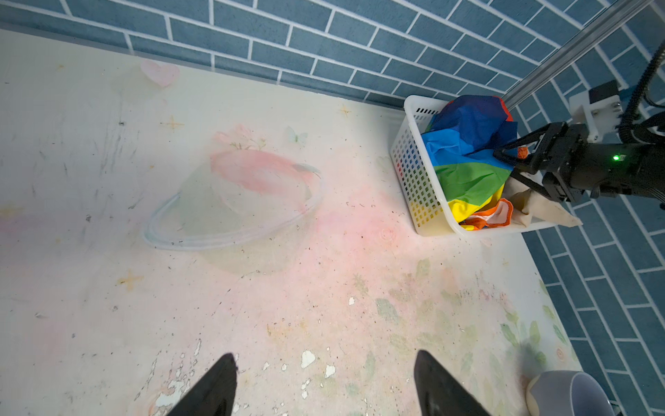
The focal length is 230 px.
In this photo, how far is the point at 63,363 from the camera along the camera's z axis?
22.7 cm

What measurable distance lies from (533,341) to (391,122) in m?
0.56

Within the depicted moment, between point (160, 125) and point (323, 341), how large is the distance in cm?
37.9

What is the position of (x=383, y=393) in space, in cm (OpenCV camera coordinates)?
(8.5, 23.1, 33.7)

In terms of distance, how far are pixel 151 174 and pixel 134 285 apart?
0.455 feet

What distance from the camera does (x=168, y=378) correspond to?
0.25 meters

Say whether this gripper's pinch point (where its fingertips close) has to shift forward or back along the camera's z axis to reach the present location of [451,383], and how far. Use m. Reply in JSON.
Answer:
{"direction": "back", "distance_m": 0.022}

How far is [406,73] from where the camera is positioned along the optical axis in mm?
539

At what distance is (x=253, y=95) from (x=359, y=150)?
8.93 inches

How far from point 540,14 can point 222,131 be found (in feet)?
2.16

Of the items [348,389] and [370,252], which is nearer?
[348,389]

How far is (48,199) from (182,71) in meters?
0.25

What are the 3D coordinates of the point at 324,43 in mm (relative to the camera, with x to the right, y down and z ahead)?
(-3, -318, 441)

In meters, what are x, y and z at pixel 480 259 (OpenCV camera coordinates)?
(0.352, 0.077, 0.527)

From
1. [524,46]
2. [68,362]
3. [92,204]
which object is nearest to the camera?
[68,362]

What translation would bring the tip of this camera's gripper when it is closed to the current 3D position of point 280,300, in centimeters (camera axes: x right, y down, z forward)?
(-6.1, 5.0, 23.1)

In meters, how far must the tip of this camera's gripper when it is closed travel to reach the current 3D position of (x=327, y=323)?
0.26

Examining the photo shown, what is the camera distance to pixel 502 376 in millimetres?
435

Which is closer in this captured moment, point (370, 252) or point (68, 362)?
point (68, 362)

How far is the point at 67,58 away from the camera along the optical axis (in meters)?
0.33

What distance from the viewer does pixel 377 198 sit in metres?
0.46

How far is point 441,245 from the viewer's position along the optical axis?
0.49 meters

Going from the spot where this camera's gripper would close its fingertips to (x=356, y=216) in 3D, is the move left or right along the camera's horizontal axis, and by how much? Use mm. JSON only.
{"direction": "right", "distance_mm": 58}

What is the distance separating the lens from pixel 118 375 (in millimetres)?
239

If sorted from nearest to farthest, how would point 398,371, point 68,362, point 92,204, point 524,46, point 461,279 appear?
point 68,362, point 92,204, point 398,371, point 461,279, point 524,46

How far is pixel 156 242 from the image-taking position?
29.2 centimetres
